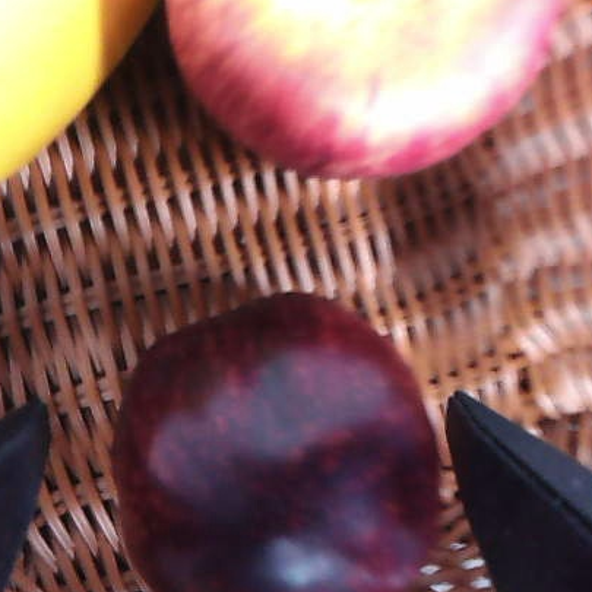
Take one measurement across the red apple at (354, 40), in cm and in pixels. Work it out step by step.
Real span ≈ 6.0 cm
Opposite edges: (171, 40), (547, 40)
Apparent span = 547 − 171 = 376 px
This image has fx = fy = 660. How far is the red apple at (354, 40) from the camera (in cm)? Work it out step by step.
Depth = focal length × real span / apparent span = 660 × 6.0 / 376 = 10.5 cm
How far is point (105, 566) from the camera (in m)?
0.162
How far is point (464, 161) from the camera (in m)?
0.164
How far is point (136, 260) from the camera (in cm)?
16.5
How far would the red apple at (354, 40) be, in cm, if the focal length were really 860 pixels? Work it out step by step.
Depth = focal length × real span / apparent span = 860 × 6.0 / 376 = 13.7 cm
